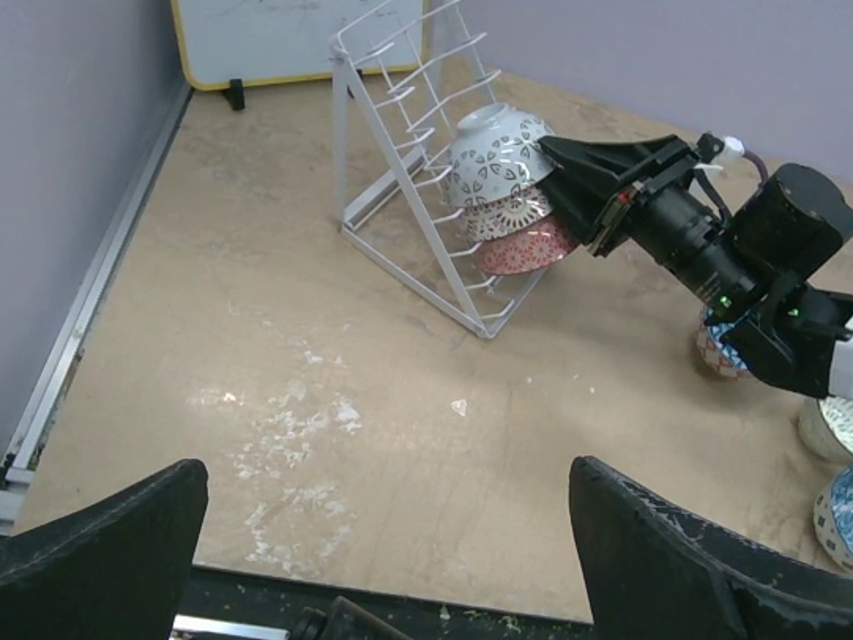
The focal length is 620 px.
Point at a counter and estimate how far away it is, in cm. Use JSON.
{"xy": [303, 377], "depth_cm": 56.7}
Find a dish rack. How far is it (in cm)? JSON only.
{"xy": [339, 141], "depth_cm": 57.6}
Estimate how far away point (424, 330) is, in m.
0.625
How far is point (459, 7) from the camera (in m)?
0.794
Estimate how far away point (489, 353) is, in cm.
63.2
